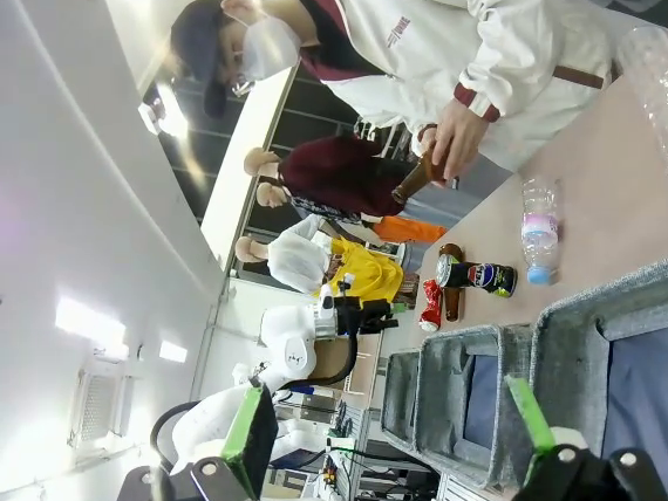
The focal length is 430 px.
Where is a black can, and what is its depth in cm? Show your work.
Position in the image: (493, 278)
Endpoints: (437, 270), (516, 282)
Size in the image = √((516 − 437)² + (282 − 270)²) = 80 px
True size ≈ 13.7 cm
Distance from the camera = focal length × true size / size in the image = 430 × 13.7 / 80 = 73.6 cm
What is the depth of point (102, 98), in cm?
192.9
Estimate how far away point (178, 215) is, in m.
3.621
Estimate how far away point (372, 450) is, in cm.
241.1
